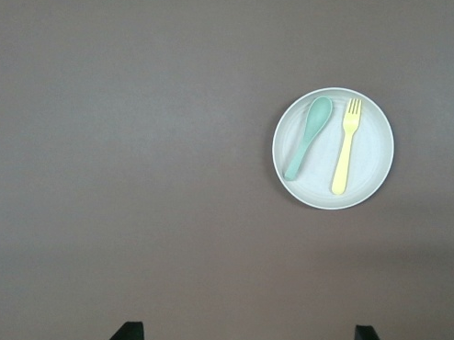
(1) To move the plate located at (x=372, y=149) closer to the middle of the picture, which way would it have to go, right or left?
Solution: left
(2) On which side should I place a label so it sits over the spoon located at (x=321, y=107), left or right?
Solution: right
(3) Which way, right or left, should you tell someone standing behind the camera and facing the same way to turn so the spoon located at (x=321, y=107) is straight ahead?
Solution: right
